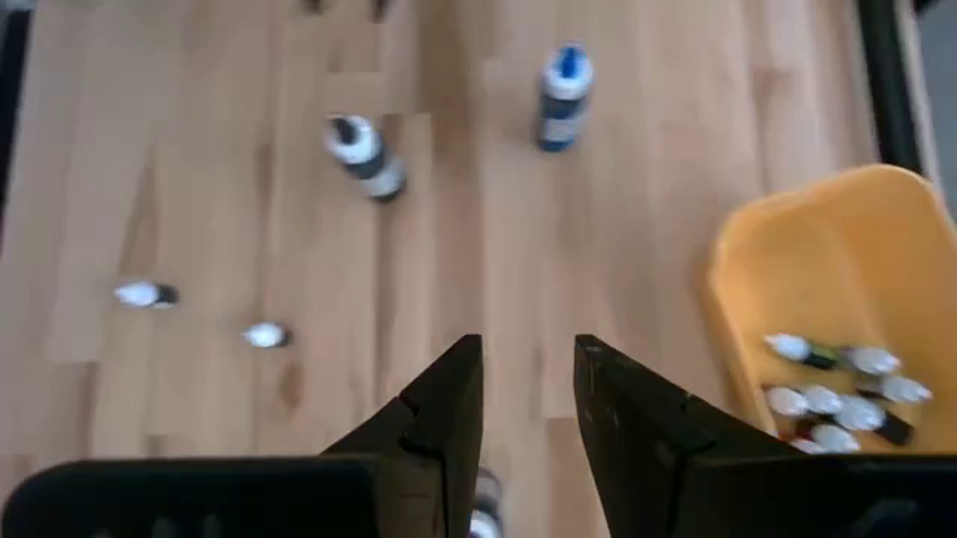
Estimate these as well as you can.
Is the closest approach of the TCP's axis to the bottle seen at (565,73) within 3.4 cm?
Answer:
nope
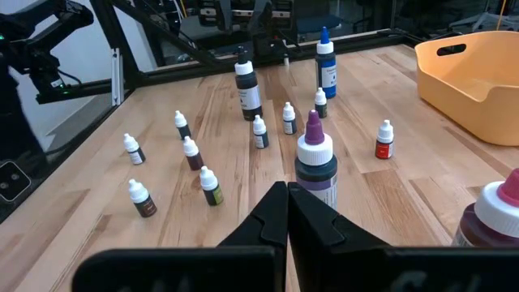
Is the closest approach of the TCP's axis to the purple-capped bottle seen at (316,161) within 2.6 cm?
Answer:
nope
